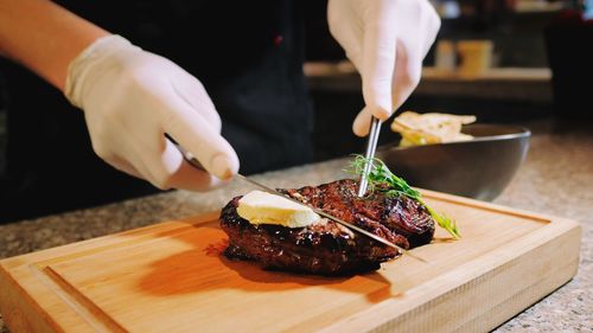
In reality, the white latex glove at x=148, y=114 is 0.11 metres wide.
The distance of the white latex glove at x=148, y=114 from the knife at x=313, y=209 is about 0.14 metres.
